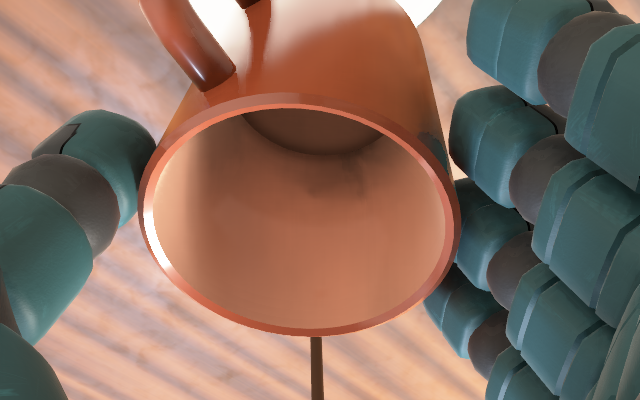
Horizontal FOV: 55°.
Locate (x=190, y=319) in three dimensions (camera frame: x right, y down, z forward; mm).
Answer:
(-149, 137, 705)

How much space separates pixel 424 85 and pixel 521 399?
3.50 inches

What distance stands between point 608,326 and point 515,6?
0.230ft

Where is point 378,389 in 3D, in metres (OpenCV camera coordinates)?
(0.076, 0.247, 0.798)

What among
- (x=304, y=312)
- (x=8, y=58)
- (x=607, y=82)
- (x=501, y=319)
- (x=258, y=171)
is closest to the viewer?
(x=607, y=82)

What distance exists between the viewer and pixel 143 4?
141 millimetres

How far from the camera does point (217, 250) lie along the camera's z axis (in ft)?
0.646

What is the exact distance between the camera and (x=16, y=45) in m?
0.496

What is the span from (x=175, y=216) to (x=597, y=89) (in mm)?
120

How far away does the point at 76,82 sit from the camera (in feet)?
1.698

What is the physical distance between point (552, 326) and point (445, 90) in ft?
1.373

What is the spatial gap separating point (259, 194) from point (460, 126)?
3.69 inches

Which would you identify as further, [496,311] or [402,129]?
[496,311]

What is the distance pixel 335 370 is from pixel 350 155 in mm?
569

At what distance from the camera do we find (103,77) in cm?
51.5

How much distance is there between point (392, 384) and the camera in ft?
2.600

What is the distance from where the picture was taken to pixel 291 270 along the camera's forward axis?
0.207m

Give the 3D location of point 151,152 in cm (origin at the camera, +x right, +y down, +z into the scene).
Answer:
(-4.6, -1.3, 16.6)

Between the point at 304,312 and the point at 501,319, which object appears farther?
the point at 304,312

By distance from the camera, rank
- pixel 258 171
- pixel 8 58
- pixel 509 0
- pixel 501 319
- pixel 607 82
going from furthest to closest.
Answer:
pixel 8 58 > pixel 258 171 > pixel 501 319 > pixel 509 0 > pixel 607 82

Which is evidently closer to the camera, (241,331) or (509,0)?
(509,0)

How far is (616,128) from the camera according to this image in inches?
4.25

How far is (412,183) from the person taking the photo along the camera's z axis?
0.678 feet
